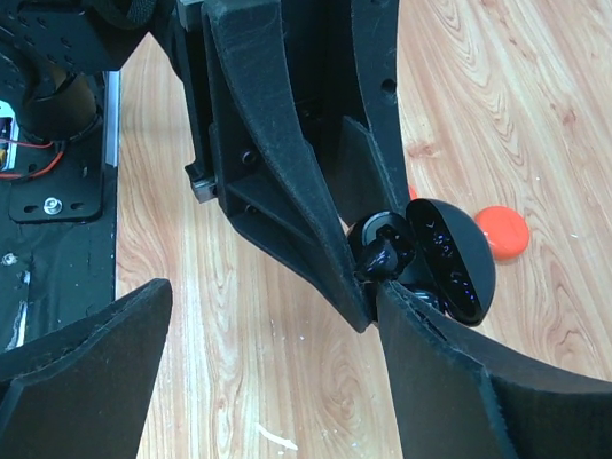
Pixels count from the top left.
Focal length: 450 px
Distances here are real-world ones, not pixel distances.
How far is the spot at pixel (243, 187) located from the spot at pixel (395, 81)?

Approx. 0.071 m

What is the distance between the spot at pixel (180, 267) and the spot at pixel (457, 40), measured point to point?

Approx. 0.402 m

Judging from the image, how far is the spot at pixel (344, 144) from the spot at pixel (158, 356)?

Approx. 0.105 m

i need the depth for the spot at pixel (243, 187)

Approx. 0.182 m

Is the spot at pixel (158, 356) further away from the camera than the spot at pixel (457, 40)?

No

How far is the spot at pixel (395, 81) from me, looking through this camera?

Approx. 0.165 m

